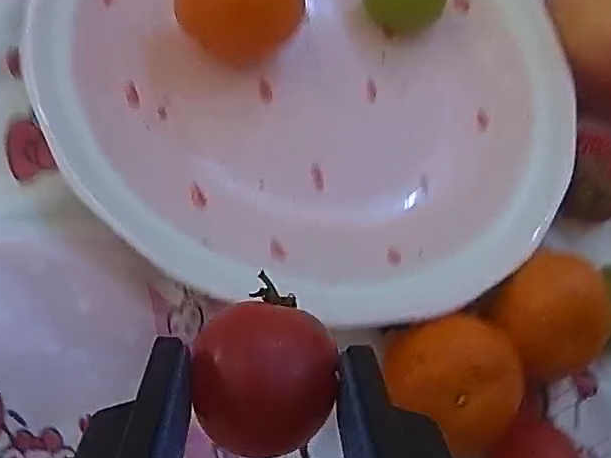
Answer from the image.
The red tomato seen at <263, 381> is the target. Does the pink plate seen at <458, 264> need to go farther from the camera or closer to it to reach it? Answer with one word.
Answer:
closer
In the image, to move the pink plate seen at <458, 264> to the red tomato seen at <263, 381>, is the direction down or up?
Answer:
down
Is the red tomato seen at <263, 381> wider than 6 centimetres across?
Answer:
no
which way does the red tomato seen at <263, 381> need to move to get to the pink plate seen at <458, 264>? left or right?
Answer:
right
